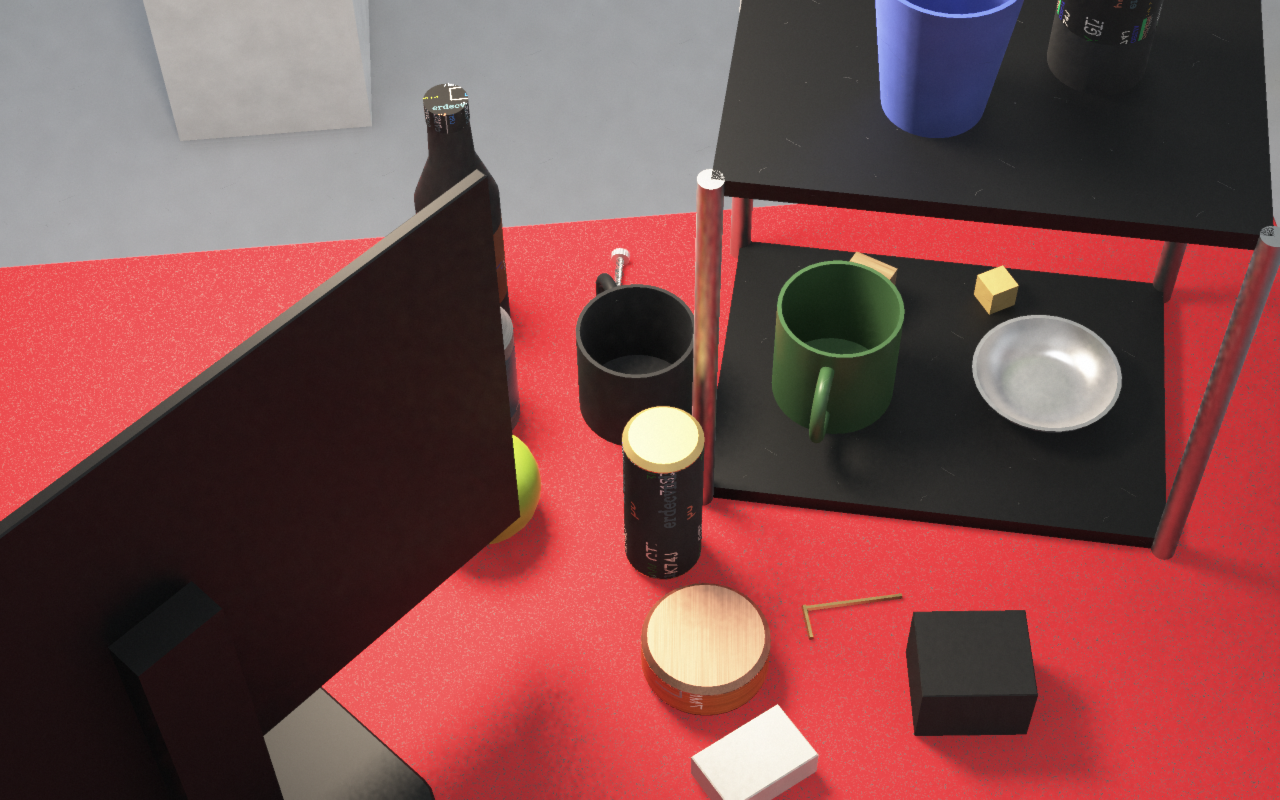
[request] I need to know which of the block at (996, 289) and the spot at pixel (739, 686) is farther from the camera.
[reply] The block at (996, 289) sits farther back.
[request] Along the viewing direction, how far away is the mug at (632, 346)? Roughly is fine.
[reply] Around 5 feet.
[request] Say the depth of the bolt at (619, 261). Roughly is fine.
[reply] 5 feet, roughly.
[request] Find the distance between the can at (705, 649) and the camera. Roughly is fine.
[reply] It's about 4 feet away.
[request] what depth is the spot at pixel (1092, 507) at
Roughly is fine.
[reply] 5 feet, roughly.
